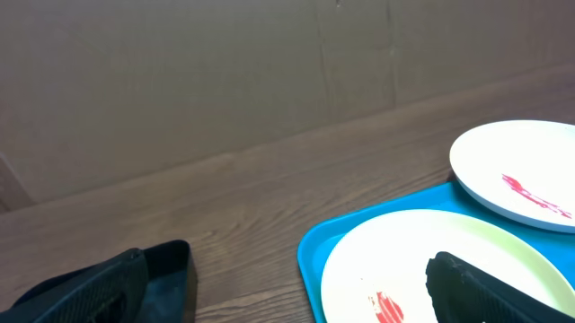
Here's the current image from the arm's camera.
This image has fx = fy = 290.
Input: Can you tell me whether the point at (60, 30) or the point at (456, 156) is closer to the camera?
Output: The point at (456, 156).
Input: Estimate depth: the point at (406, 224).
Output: 30.9 centimetres.
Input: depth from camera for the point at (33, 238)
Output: 49.3 centimetres.
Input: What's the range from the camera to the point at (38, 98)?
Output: 53.7 centimetres.
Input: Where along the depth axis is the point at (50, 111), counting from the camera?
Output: 55.0 centimetres.
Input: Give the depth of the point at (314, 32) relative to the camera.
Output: 56.2 centimetres.
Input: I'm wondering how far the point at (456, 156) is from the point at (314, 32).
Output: 35.3 centimetres.
